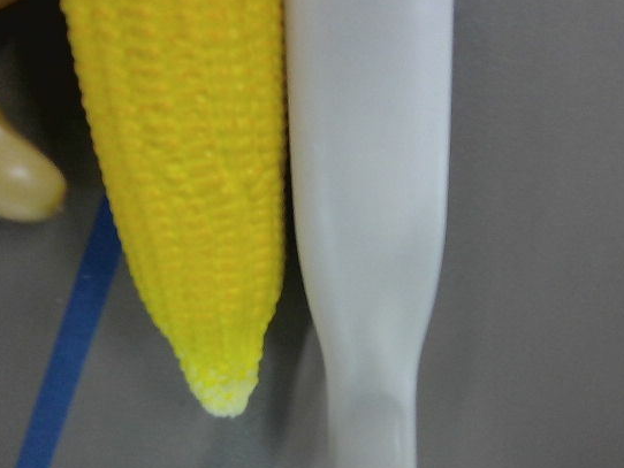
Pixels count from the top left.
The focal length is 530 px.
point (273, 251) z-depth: 13.4 cm.
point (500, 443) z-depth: 20.8 cm.
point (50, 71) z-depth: 14.7 cm.
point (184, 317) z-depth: 13.3 cm.
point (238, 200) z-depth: 12.3 cm.
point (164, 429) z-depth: 18.1 cm.
